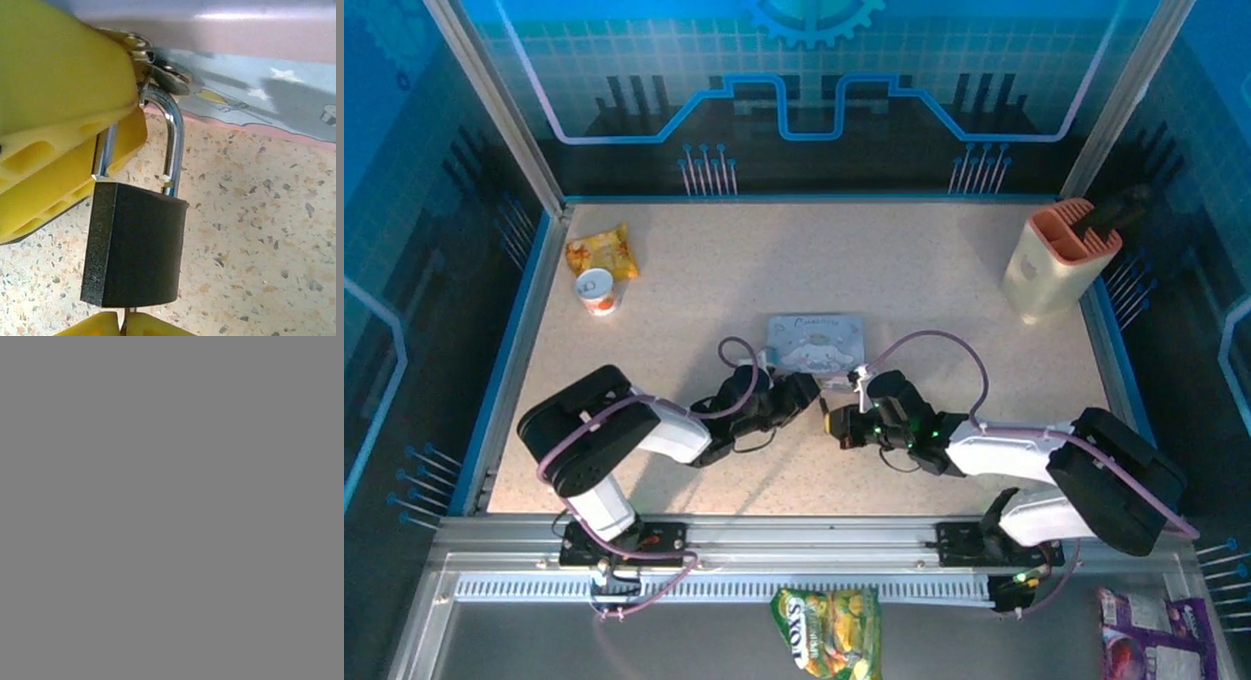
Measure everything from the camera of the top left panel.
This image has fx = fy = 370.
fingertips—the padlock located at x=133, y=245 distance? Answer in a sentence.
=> Distance is 1.0 inches.
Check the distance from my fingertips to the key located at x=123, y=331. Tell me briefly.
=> 0.5 inches.
